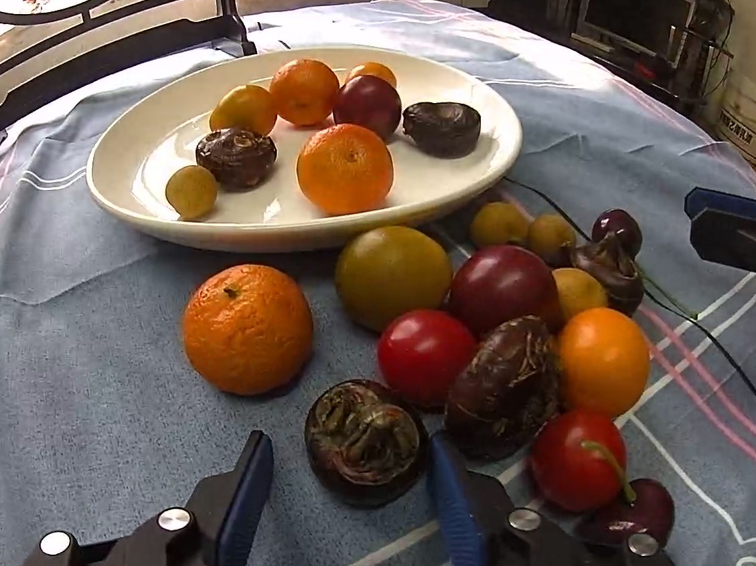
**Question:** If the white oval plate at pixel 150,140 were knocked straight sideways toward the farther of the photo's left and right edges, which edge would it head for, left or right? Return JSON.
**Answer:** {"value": "right"}

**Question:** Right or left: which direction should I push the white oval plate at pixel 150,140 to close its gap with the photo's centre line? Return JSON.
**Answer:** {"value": "right"}

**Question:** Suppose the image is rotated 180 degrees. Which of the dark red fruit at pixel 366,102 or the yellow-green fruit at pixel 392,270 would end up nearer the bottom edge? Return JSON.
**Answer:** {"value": "the dark red fruit"}

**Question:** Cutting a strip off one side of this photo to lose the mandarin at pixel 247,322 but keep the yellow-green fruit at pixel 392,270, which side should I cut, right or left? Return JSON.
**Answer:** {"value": "left"}

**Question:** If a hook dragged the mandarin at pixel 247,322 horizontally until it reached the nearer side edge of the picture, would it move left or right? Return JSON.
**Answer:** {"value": "left"}

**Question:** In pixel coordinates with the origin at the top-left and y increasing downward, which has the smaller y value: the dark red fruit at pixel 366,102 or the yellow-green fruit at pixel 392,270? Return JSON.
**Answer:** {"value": "the dark red fruit"}

